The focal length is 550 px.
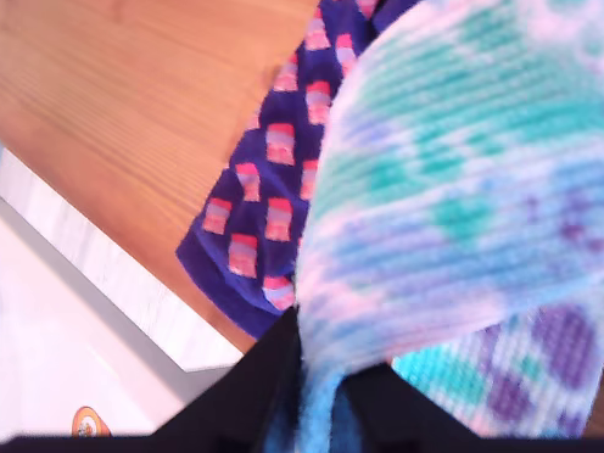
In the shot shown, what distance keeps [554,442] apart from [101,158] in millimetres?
369

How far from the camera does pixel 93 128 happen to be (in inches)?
15.25

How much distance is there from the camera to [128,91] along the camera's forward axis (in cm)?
36.4

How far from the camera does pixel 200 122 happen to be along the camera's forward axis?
319mm

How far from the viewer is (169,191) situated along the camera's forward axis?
334 mm

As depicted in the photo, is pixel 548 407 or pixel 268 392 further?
pixel 548 407

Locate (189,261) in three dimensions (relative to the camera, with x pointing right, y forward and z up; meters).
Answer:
(-0.059, 0.289, -0.018)

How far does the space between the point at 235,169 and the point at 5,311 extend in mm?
261

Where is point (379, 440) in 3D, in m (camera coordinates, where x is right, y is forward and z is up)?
(0.011, 0.077, -0.029)

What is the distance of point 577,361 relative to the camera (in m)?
0.185

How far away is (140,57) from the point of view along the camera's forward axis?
0.357 meters

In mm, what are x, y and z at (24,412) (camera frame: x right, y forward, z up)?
(-200, 404, -134)

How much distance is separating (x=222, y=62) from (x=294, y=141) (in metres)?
0.084

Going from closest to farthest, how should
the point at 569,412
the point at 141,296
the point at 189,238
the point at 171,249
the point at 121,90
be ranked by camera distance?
1. the point at 569,412
2. the point at 189,238
3. the point at 171,249
4. the point at 121,90
5. the point at 141,296

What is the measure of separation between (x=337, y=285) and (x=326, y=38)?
184 mm

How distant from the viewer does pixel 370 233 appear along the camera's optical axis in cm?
10.1

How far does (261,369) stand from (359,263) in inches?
1.01

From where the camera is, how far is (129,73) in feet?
1.193

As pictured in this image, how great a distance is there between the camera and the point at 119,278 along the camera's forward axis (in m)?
1.588

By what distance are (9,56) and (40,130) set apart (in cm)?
9.3

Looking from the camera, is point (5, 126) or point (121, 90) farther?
point (5, 126)

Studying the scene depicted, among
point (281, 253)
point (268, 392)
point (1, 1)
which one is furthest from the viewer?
point (1, 1)
